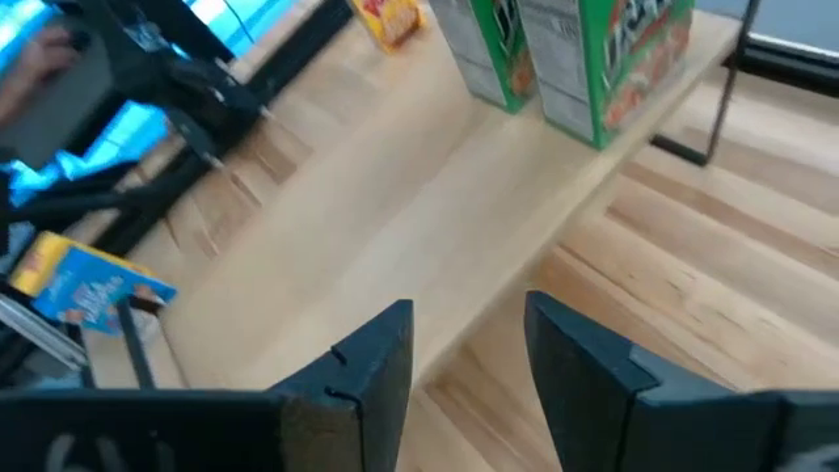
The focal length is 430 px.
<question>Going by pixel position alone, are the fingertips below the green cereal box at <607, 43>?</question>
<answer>Yes.</answer>
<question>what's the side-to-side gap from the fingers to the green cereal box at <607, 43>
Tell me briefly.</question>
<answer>Best guess: 69 millimeters to the right.</answer>
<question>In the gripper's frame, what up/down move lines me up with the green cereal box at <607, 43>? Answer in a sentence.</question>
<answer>Shift 70 millimeters up.</answer>
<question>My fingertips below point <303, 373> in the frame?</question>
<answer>No.</answer>
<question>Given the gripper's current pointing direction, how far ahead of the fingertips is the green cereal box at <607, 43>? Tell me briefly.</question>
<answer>Roughly 107 millimeters ahead of the tips.</answer>
